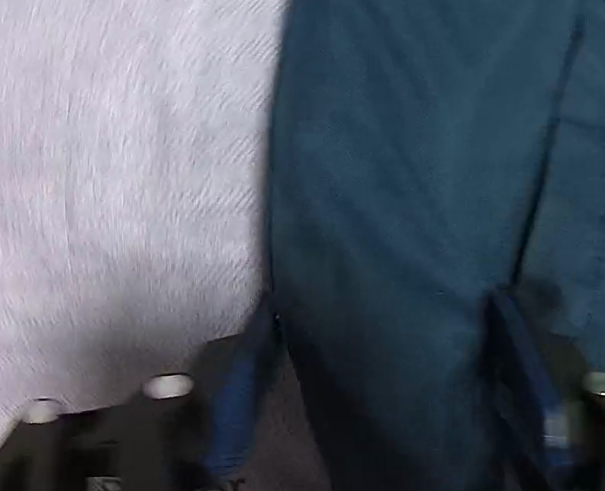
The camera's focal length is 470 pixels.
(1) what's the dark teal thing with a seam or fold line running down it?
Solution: some kind of cloth or garment
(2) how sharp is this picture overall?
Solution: it's pretty soft and blurry, especially around the gripper at the bottom.
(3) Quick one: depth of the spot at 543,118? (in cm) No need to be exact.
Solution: 14 centimeters
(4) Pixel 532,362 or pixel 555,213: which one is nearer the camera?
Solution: Pixel 532,362
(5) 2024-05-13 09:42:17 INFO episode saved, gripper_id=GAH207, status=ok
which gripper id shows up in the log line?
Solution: GAH207
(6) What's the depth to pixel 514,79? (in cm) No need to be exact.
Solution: 13 centimeters
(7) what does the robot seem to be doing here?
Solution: it seems to be handling a piece of fabric, maybe to grab or fold it.
